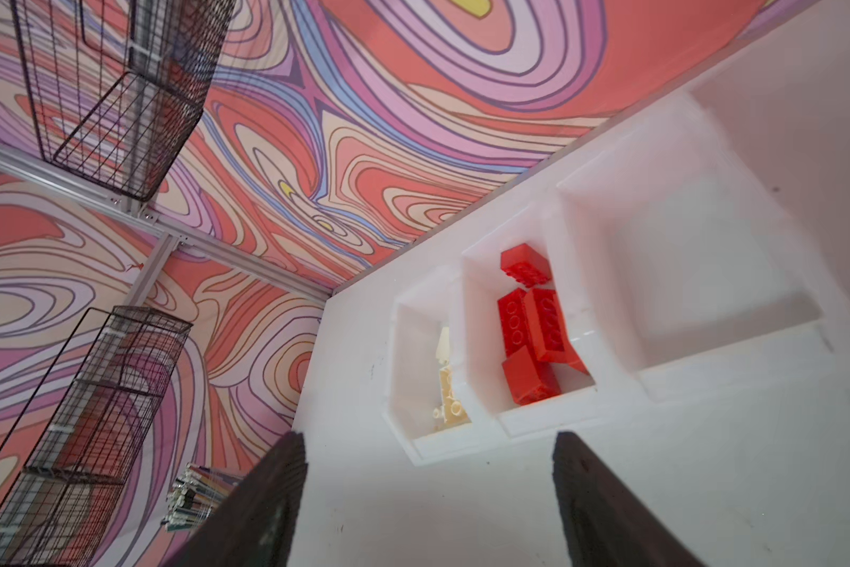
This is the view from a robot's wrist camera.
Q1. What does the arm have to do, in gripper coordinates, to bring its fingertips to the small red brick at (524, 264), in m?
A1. Right 0.104 m, down 0.088 m, forward 0.250 m

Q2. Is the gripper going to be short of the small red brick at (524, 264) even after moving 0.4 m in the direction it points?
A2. No

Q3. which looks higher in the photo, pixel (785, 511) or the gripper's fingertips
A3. The gripper's fingertips

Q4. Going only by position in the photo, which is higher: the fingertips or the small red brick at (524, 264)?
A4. The small red brick at (524, 264)

